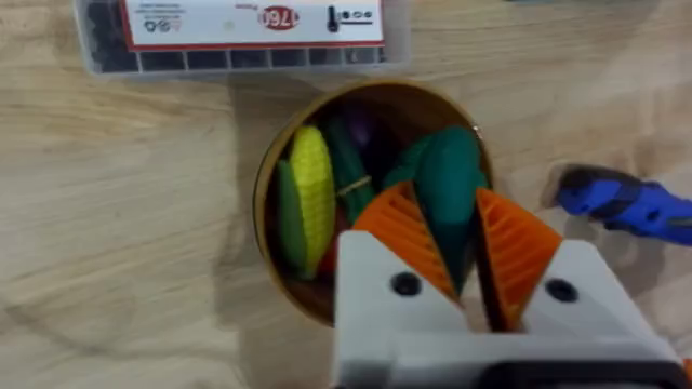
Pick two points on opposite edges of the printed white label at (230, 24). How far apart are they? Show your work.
Actual size: about 15.0 cm
Edges: (129, 24), (381, 24)
Apparent size = 381 - 129 = 252 px
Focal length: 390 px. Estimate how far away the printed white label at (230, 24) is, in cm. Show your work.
Depth = focal length * actual size / apparent size = 390 * 15.0 / 252 = 23.2 cm
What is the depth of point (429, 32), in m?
0.309
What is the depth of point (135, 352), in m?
0.269
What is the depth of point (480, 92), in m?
0.336
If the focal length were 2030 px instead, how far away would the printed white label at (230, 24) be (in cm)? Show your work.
Depth = focal length * actual size / apparent size = 2030 * 15.0 / 252 = 120.8 cm
